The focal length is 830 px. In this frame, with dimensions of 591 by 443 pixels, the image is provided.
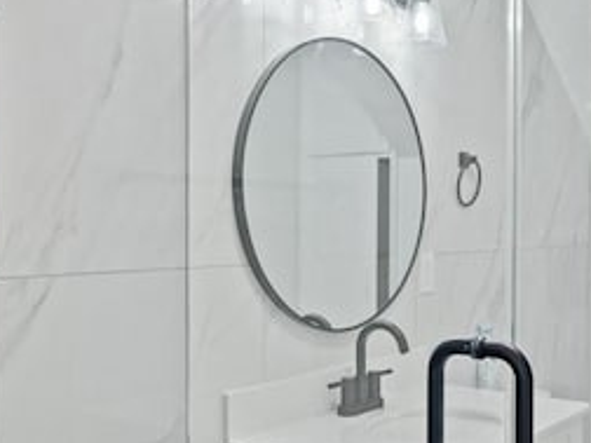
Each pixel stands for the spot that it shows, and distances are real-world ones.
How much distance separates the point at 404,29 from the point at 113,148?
553 mm

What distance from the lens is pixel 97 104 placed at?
1.46 metres

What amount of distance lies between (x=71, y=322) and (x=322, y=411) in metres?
0.44

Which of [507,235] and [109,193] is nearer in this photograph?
[507,235]

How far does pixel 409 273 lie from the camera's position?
48.6 inches

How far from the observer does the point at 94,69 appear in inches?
57.3

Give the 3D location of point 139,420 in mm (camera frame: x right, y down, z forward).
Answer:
(-267, 350, 1513)

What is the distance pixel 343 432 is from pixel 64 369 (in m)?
0.47

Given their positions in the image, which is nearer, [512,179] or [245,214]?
[512,179]

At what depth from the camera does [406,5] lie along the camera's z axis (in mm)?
1232

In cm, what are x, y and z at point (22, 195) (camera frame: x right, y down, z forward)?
(-41, -4, 135)

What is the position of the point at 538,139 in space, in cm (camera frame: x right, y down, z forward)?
(37, -13, 124)

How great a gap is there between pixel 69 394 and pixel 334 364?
1.43 ft

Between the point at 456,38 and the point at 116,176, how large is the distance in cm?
64

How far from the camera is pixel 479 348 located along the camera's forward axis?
44.6 inches

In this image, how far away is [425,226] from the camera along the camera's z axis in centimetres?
122

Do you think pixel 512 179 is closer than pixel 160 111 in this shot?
Yes

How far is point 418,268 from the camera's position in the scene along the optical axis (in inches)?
48.2

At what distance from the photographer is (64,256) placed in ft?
4.65

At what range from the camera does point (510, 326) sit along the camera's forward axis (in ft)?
3.80

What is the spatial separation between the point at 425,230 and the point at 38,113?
24.9 inches
